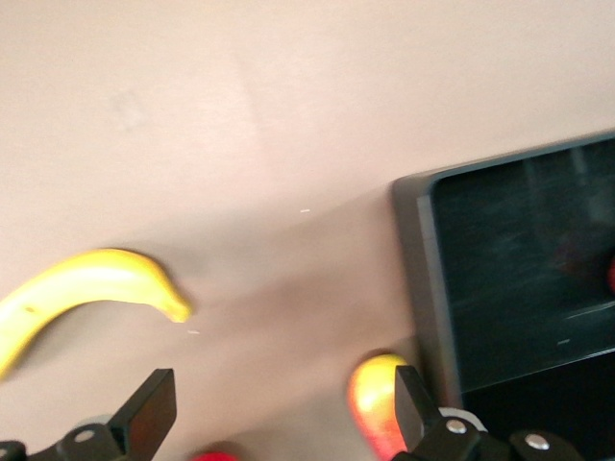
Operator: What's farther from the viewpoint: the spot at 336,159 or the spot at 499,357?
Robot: spot at 499,357
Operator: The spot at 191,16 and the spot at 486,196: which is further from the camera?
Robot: spot at 486,196
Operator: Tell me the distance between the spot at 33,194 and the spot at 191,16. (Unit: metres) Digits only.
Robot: 0.185
